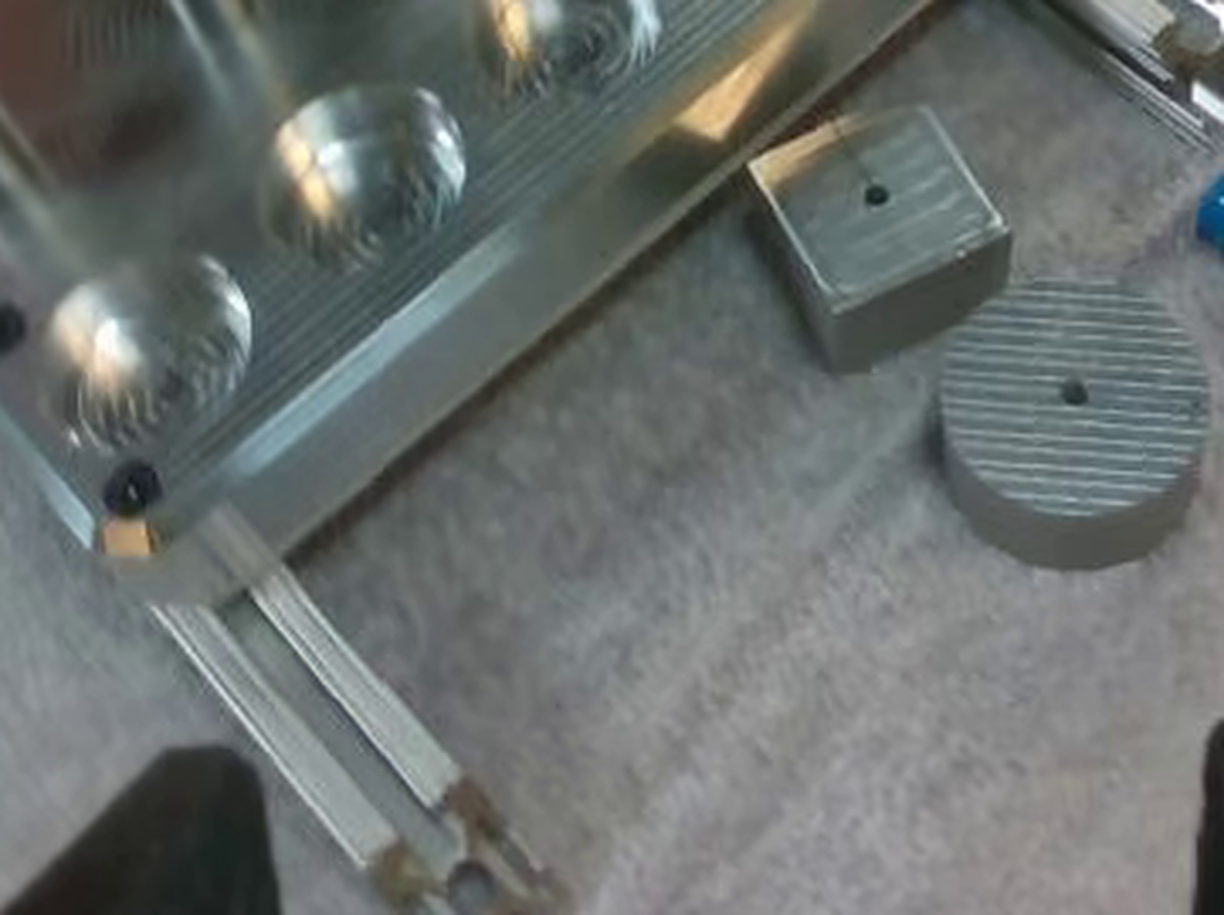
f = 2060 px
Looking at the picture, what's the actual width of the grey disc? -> 4.7 cm
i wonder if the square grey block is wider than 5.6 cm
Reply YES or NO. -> NO
